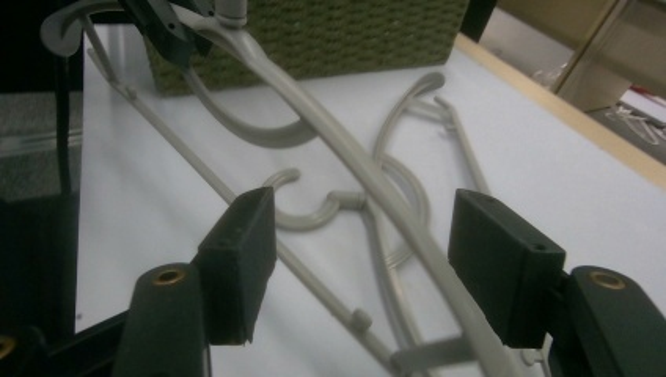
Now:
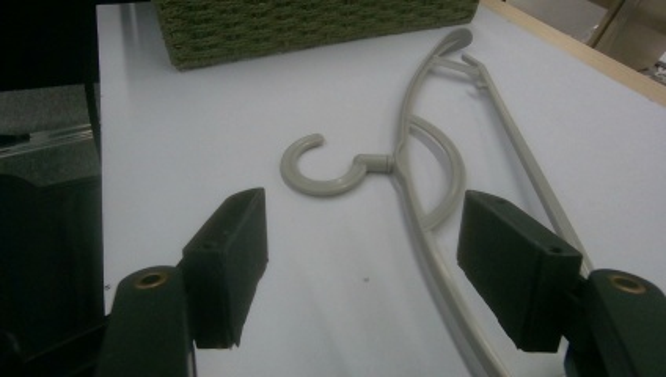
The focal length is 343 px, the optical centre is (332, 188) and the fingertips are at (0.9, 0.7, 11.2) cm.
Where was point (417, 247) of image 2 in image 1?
[382, 284]
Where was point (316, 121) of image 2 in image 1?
[293, 156]
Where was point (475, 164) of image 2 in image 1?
[439, 202]
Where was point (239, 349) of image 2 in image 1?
out of view
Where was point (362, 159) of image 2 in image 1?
[335, 195]
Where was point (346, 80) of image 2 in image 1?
[325, 116]
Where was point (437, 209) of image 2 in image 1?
[402, 247]
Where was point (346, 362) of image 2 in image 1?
out of view
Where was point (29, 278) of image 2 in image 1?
out of view
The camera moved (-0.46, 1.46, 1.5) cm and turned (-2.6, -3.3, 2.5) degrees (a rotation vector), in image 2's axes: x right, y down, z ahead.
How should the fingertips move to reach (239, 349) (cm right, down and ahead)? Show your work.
Match in image 1: out of view, so can't triangulate
Depth: about 17.4 cm
Right of the camera: about -4.8 cm
Down from the camera: about 8.3 cm
From the fingertips = (right, down, depth) - fingertips = (-4.8, 8.3, 17.4) - (0.9, 0.7, 11.2) = (-5.7, 7.6, 6.2) cm
Between the fingers? no
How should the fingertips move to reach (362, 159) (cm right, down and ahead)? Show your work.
Match in image 1: (335, 195)
Lens distortion: small
With the camera's turn undone = (335, 195) rotated by (2.6, 3.3, -2.5) degrees = (355, 179)
Parallax in y = 179 - 159 = 20 px
Pixels from centre = 179 - 188 = -9 px
Depth = (focal length * move down - pixels from centre * move ahead) / parallax = (343 * 1.46 - (-9) * 1.5) / 20 = (500.78 - (-13.5)) / 20 = 514.28 / 20 = 25.7 cm
Right of the camera = (x - centre x) * depth / focal length = (362 - 332) * 25.7 / 343 = 2.2 cm
Down from the camera = (y - centre y) * depth / focal length = (159 - 188) * 25.7 / 343 = -2.2 cm
From the fingertips = (right, down, depth) - fingertips = (2.2, -2.2, 25.7) - (0.9, 0.7, 11.2) = (1.3, -2.9, 14.5) cm
Between the fingers? no
